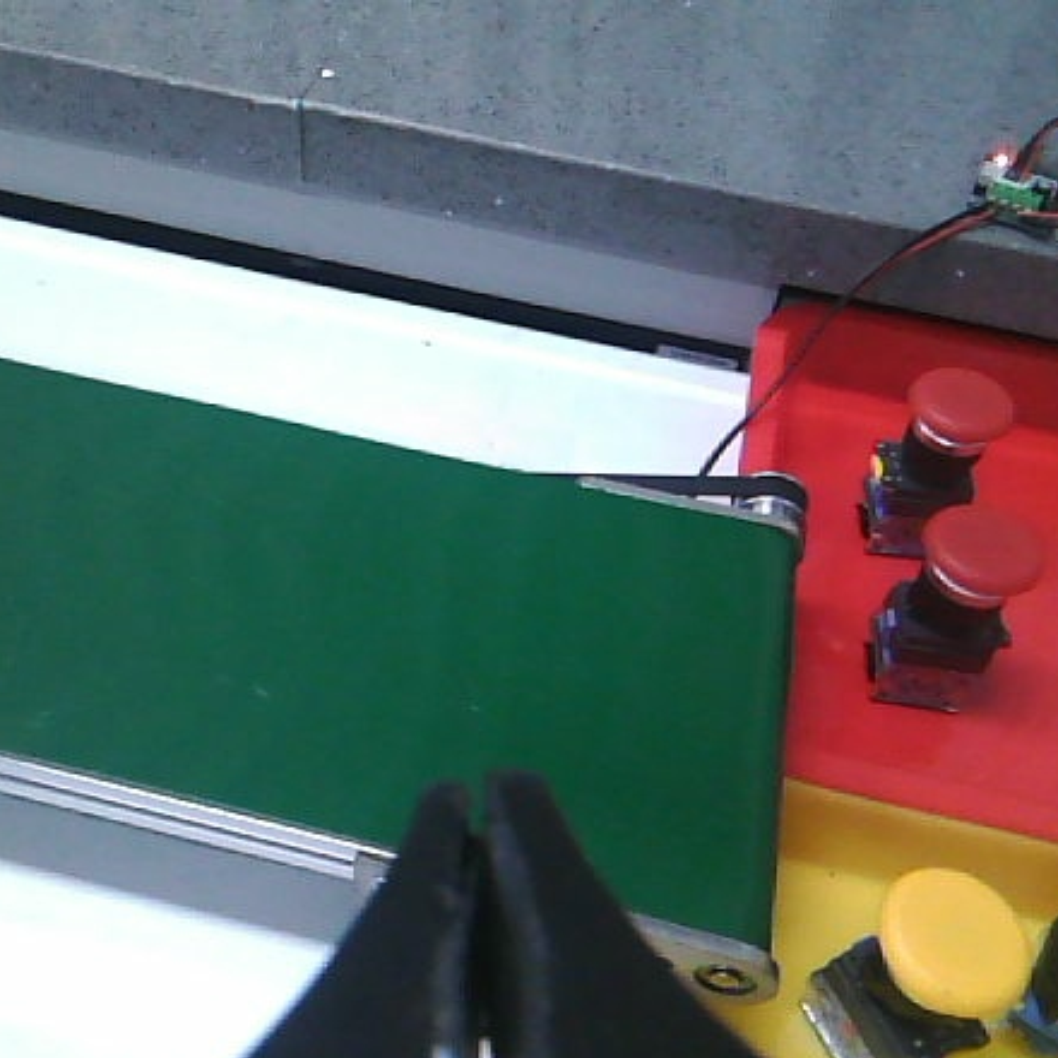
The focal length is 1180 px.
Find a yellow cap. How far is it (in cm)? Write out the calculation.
Pixel: (950, 938)
Edge pixels: (881, 943), (1027, 943)
Span in pixels = 1027 − 881 = 146 px
Real span ≈ 3.6 cm
Depth = focal length × real span ÷ span in pixels = 1180 × 3.6 ÷ 146 = 29.1 cm
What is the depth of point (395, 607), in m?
0.365
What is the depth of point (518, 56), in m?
0.543
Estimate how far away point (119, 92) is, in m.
0.517
